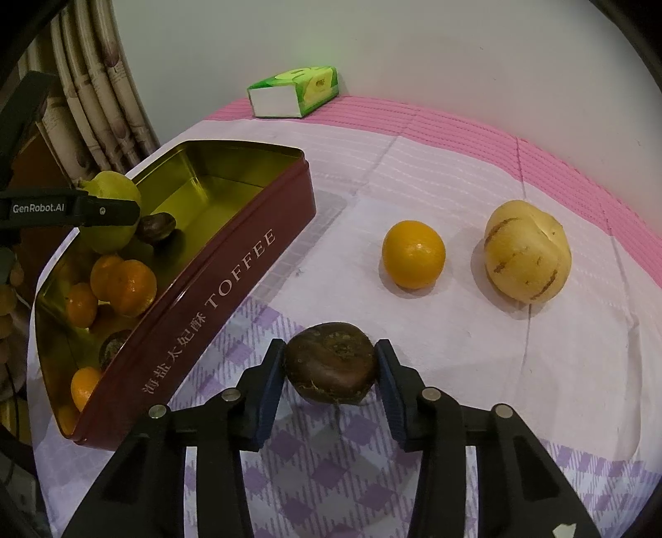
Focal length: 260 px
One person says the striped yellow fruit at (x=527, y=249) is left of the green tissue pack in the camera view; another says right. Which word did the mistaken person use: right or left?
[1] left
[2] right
[1]

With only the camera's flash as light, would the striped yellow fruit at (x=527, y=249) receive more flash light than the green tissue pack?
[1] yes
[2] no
[1]

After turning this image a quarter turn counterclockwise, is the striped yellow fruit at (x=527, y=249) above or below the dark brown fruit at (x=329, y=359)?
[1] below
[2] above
[2]

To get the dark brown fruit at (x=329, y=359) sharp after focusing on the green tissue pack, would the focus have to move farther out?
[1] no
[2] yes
[1]

